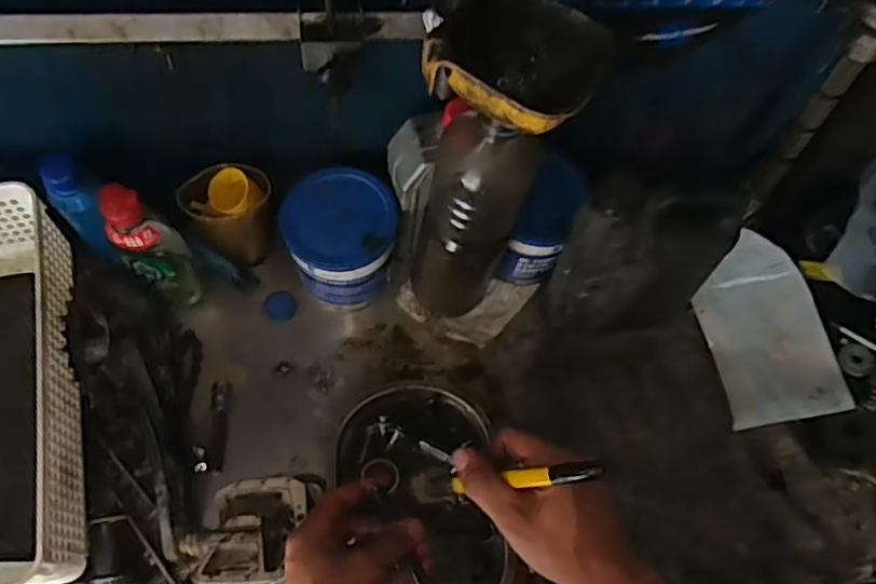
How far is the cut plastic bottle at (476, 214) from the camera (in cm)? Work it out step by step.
Opposite edges: (501, 124), (423, 310)
Real size ≈ 17.3 cm
Size in pixels = sqrt((501 - 423)^2 + (310 - 124)^2) = 202 px
Focal length ≈ 650 px
Depth = focal length * real size / size in pixels = 650 * 17.3 / 202 = 55.7 cm
